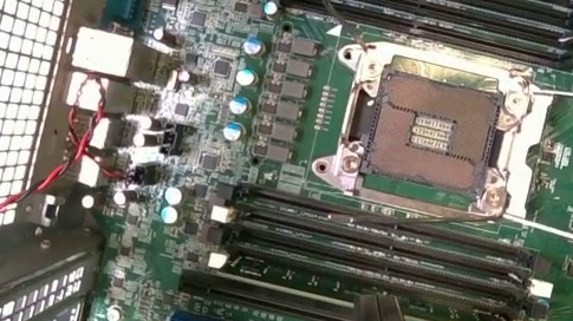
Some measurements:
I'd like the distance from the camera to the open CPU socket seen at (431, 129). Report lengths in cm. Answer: 23
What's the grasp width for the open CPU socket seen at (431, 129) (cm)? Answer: 9
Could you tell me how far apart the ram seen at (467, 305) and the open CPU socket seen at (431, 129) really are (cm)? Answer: 9
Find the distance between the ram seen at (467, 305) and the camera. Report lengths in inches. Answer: 9
